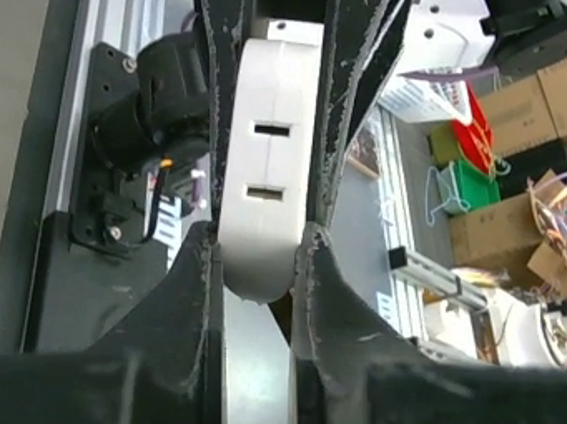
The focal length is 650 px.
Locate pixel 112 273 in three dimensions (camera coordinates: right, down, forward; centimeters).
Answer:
(-13.8, 4.9, 52.3)

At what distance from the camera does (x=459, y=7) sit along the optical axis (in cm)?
46.5

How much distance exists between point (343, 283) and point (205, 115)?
37.0 centimetres

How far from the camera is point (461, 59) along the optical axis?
1.547 feet

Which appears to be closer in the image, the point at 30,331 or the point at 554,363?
the point at 30,331

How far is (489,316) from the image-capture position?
1.062 metres

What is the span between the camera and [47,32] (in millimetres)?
551

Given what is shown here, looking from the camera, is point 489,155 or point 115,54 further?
point 489,155

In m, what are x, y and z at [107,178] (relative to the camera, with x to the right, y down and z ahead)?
(-0.147, -0.028, 0.536)

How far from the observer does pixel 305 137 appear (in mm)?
131

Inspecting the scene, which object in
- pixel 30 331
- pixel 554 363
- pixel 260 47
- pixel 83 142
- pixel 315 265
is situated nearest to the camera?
pixel 315 265

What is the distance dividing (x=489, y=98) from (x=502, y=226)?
1509 mm

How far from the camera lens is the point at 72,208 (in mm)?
506

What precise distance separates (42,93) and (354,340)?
50.4 cm

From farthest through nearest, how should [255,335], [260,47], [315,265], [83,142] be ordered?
[255,335] → [83,142] → [260,47] → [315,265]

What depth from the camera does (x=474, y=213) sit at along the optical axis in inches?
128.50

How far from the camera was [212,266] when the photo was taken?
0.115 metres

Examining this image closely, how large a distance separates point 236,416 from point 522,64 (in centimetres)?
37.9

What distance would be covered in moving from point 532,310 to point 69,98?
0.809 m

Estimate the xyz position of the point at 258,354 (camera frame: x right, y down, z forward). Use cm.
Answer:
(-2.4, 13.6, 63.5)

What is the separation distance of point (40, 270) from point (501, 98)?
13.885 feet

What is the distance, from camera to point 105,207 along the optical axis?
0.521 metres

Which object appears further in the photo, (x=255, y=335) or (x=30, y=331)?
(x=255, y=335)
